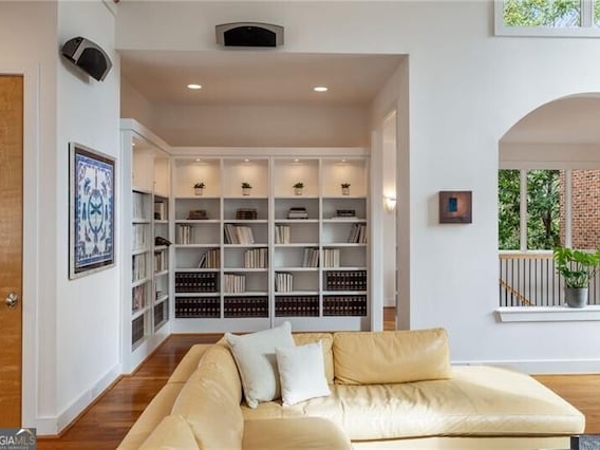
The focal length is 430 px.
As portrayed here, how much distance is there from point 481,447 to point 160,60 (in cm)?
412

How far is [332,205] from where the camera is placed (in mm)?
5859

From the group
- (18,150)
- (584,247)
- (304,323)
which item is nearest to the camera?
(18,150)

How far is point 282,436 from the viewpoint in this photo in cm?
203

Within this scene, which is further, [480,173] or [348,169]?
[348,169]

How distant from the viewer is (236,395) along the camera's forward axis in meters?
2.25

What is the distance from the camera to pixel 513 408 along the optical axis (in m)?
2.32

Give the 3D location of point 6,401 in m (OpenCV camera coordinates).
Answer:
(-1.96, 1.18, 2.90)

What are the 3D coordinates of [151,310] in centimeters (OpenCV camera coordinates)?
(-165, 95, 480)

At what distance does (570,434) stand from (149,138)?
4308 mm

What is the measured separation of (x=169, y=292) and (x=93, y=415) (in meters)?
2.35

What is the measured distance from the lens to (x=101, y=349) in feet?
12.0

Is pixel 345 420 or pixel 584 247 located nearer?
pixel 345 420

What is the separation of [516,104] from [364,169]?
2105 millimetres

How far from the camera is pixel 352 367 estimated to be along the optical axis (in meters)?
2.70

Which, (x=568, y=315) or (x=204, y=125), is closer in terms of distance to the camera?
(x=568, y=315)

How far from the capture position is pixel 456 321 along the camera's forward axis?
13.0ft

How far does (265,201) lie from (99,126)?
2578 mm

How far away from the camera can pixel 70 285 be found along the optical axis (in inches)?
122

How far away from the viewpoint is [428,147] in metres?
3.93

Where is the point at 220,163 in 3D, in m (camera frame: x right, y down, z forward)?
(-1.04, -0.81, 5.63)

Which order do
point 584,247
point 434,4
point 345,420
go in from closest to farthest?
point 345,420
point 434,4
point 584,247

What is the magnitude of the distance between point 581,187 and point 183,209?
6894mm
